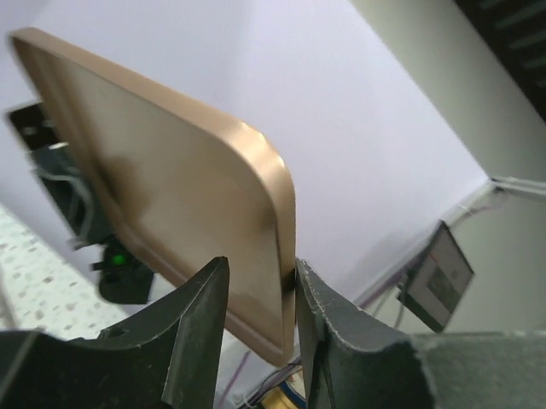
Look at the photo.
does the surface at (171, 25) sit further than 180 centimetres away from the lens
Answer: No
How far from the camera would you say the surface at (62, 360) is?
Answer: It's 3.8 centimetres away.
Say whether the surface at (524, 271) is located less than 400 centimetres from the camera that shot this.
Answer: Yes
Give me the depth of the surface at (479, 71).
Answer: Depth: 226.8 centimetres.
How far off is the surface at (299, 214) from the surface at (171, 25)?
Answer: I'd say 53.3 centimetres.
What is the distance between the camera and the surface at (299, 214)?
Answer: The surface at (299, 214) sits about 84.5 centimetres away.
